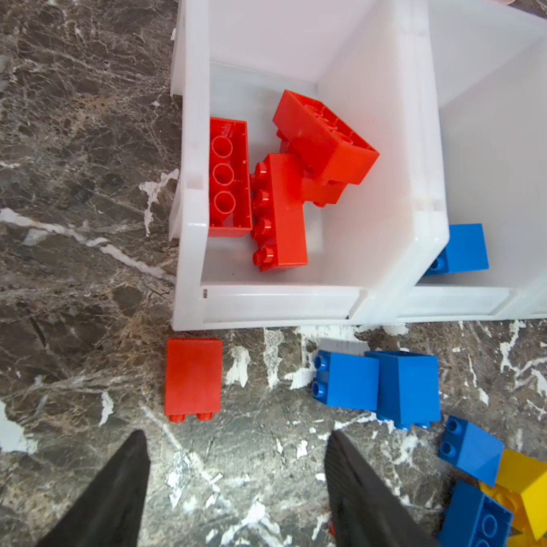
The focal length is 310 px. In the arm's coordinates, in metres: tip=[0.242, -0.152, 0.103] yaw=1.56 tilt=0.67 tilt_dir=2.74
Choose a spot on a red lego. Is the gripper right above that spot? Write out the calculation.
Red lego: pixel (193, 386)
Going straight down, the gripper lands at: (188, 393)
Offset right in the picture ≈ 0.002 m
Offset up in the picture ≈ 0.003 m
Picture right, in the arm's axes = (cos(yaw), sin(yaw)) = (cos(1.56), sin(1.56)) = (0.011, 1.000)
Picture up, in the arm's axes = (-sin(yaw), cos(yaw)) = (-1.000, 0.011)
Move = offset right × picture right + offset up × picture up = 0.002 × (0.011, 1.000) + 0.003 × (-1.000, 0.011) = (-0.003, 0.002) m
Target = tip + move = (0.242, -0.152) + (-0.003, 0.002) = (0.239, -0.150) m
Distance to move = √((-0.003)² + 0.002²) = 0.004 m
Lined up (within 0.02 m)? 0.004 < 0.02, so yes
